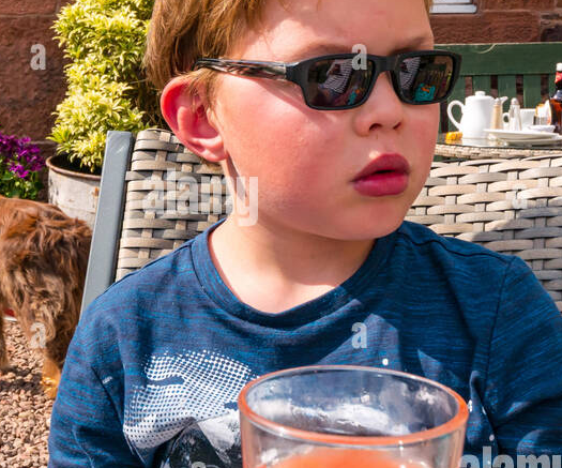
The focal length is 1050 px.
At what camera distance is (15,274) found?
3548mm

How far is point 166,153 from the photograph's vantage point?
55.5 inches

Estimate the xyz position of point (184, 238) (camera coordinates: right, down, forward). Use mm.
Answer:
(-127, 6, 1369)

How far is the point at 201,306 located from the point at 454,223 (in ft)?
1.19

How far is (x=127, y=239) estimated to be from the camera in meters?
1.38

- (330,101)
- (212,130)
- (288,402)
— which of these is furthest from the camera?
(212,130)

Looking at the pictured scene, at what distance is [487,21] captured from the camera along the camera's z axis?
5.76 m

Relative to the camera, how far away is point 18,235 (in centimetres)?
355

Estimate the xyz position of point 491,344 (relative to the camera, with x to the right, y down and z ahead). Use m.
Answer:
(0.22, 0.11, 1.10)

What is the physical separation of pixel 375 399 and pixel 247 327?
13.8 inches

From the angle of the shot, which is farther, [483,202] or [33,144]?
[33,144]

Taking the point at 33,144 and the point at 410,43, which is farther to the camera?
the point at 33,144

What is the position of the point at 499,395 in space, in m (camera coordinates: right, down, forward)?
(0.22, 0.16, 1.09)

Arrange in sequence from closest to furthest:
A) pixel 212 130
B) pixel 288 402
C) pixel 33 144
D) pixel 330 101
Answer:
pixel 288 402 → pixel 330 101 → pixel 212 130 → pixel 33 144

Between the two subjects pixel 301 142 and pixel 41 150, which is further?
pixel 41 150

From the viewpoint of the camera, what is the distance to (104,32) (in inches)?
186

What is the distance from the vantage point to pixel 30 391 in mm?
3973

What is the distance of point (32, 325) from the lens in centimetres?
358

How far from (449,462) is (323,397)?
0.12 metres

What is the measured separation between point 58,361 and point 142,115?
1445 mm

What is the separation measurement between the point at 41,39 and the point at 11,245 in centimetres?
233

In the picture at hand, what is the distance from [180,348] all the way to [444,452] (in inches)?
19.7

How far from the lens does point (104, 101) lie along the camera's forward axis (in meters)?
4.66
